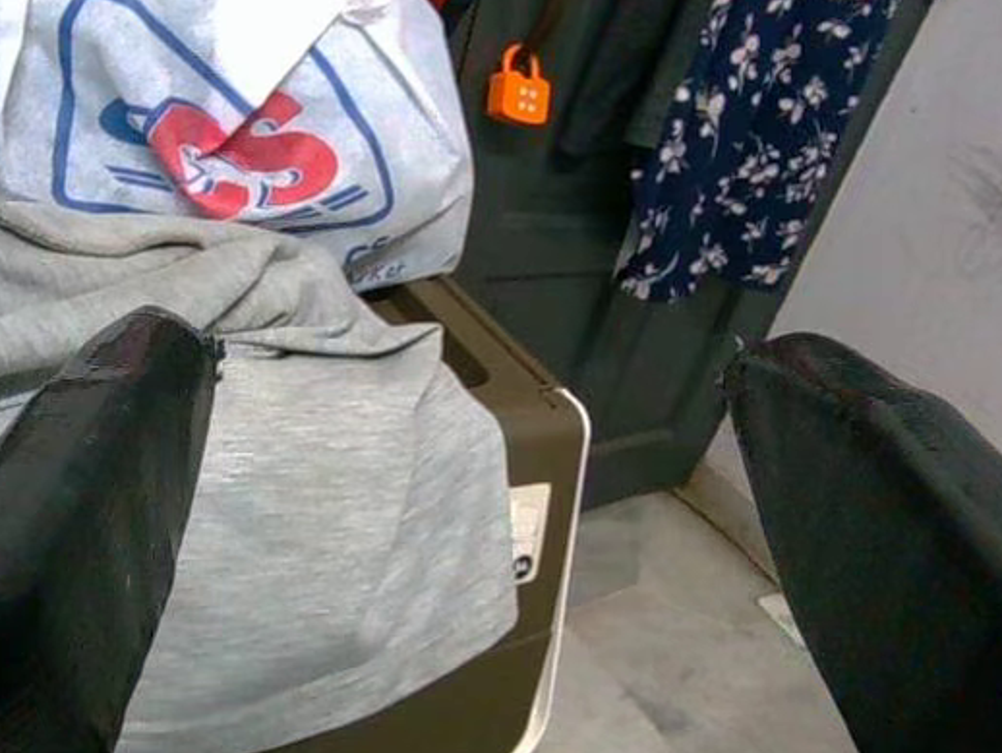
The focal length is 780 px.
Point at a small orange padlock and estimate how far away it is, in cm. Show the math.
Location: (517, 99)
Edge pixels: (489, 81), (550, 88)
Apparent size = sqrt((550 - 489)^2 + (88 - 81)^2) = 61 px
Physical size ≈ 6.6 cm
Depth = focal length * physical size / apparent size = 780 * 6.6 / 61 = 84.4 cm
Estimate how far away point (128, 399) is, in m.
0.075
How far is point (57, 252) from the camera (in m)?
0.264
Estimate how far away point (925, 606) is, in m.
0.065
